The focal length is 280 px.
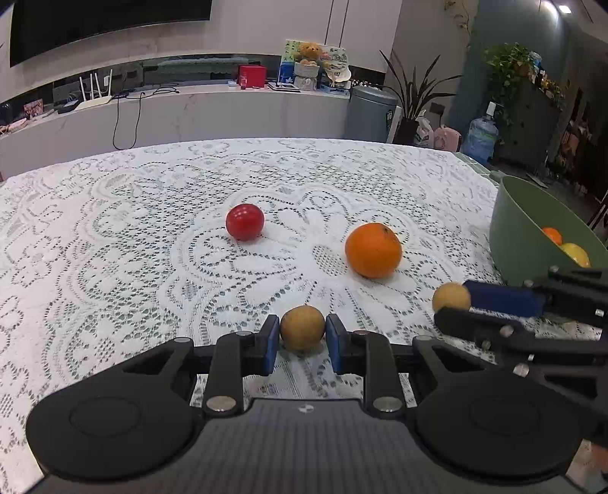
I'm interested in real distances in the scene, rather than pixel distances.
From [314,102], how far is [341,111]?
0.178 meters

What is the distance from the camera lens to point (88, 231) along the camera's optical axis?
21.1 centimetres

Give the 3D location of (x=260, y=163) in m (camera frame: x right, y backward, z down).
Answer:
(-0.057, -0.349, -0.115)

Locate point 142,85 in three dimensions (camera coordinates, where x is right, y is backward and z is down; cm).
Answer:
(-90.6, -118.1, -93.8)

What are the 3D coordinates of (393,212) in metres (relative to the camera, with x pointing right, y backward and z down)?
(0.100, -0.309, -0.046)

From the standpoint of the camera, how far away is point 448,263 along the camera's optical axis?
25.5cm

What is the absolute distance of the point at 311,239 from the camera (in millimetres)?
244

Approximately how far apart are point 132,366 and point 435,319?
15.2 centimetres

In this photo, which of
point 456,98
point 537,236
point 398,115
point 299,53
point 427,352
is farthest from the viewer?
point 456,98

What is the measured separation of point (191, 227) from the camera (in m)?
0.238

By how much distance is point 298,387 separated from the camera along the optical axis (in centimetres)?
14.8

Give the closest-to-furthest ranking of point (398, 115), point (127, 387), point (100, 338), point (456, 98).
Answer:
point (127, 387), point (100, 338), point (398, 115), point (456, 98)

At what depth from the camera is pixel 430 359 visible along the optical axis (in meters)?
0.080

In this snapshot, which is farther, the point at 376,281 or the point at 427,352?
the point at 376,281

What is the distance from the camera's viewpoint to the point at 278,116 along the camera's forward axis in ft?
4.512

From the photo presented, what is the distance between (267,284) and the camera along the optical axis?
0.665 ft

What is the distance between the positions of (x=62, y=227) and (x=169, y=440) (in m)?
0.283

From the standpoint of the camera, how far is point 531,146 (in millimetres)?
2206

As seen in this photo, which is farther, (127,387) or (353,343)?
(353,343)

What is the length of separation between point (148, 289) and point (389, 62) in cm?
199.6

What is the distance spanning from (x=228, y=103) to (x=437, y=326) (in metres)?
1.415

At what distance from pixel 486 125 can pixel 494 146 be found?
1.100 feet

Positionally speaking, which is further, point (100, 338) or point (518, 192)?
point (518, 192)
